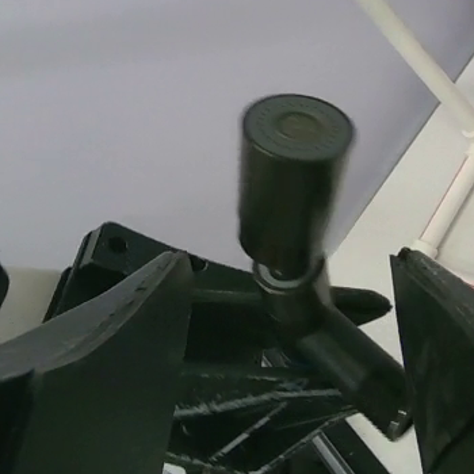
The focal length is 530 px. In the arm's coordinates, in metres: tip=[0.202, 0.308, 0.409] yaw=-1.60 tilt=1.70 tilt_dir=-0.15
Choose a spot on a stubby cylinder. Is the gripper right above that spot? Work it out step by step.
Stubby cylinder: pixel (297, 138)
Spot straight below the gripper: (291, 262)
Offset right in the image ≈ 0.028 m
Offset up in the image ≈ 0.005 m
Image right, in the arm's axes = (cos(yaw), sin(yaw)) = (cos(-1.60), sin(-1.60)) = (-0.029, -1.000)
Image up, in the arm's axes = (-sin(yaw), cos(yaw)) = (1.000, -0.029)
Move = offset right × image right + offset up × image up = 0.028 × (-0.029, -1.000) + 0.005 × (1.000, -0.029) = (0.004, -0.028) m
Goal = tip + move = (0.202, 0.308) + (0.004, -0.028) = (0.206, 0.280) m
Distance to move = √(0.004² + (-0.028)²) = 0.028 m
Lined up (within 0.02 m)? 0.028 ≥ 0.02, so no
